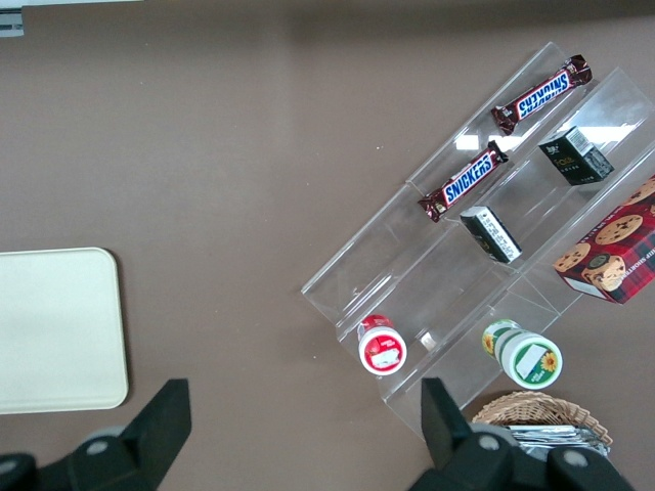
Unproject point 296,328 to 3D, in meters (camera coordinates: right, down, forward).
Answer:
(-0.058, 0.134, 0.630)

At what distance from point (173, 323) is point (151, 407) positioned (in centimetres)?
55.3

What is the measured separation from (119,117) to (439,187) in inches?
18.90

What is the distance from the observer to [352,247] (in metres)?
0.620

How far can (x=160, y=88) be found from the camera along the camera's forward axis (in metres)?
0.602

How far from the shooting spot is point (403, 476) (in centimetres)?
65.1

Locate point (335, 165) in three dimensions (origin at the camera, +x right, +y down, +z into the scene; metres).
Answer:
(0.002, -0.117, 0.614)

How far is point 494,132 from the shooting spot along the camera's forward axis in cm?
60.5

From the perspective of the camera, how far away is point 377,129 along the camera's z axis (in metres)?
0.612

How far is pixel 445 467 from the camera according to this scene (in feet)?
0.306

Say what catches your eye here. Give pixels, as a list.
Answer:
- tray (57,327)

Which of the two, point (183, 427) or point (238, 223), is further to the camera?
point (238, 223)

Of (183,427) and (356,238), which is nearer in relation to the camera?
(183,427)

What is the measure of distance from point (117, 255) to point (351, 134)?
399mm

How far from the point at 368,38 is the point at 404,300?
0.394m

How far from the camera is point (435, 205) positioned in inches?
21.36

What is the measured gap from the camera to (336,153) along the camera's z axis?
613mm

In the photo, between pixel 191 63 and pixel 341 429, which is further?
pixel 341 429
